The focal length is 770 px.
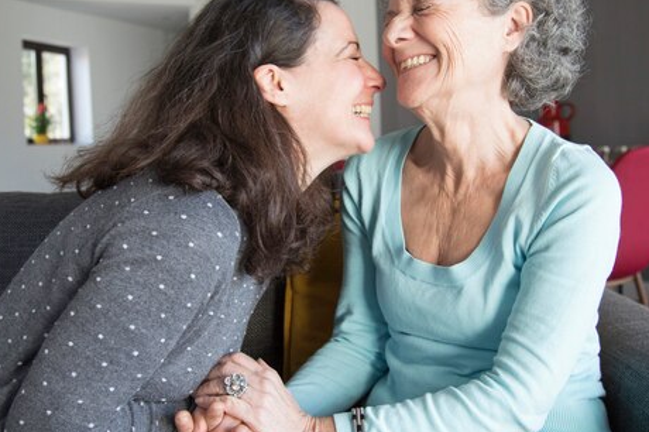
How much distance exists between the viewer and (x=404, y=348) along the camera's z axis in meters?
1.32

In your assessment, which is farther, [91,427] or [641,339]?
[641,339]

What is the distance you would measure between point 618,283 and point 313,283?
245 cm

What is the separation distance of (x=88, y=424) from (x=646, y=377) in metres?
0.83

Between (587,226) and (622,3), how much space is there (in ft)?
14.1

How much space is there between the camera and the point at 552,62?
1.38m

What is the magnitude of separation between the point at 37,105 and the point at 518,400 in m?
10.3

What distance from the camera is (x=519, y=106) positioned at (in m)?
1.45

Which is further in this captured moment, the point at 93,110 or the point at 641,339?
the point at 93,110

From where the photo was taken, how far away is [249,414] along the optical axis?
44.2 inches

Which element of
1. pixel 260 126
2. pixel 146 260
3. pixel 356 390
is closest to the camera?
pixel 146 260

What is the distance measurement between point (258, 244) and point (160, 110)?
0.88 ft

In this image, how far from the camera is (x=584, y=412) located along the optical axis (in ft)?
4.00

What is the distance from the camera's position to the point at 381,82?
1.36m

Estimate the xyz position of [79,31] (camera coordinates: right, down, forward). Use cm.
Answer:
(-337, -254, 1052)

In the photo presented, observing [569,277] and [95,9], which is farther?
[95,9]

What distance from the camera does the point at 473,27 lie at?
4.25 ft

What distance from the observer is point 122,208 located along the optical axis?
105 cm

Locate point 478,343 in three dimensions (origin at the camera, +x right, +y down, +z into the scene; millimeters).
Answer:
(248, 204, 1232)

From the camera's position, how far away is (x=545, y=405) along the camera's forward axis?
112 cm

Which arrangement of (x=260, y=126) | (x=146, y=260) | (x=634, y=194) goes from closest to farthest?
(x=146, y=260) < (x=260, y=126) < (x=634, y=194)

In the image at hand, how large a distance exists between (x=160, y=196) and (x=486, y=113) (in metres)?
0.60

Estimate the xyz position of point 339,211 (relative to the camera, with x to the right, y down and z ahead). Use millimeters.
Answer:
(32, -11, 1657)
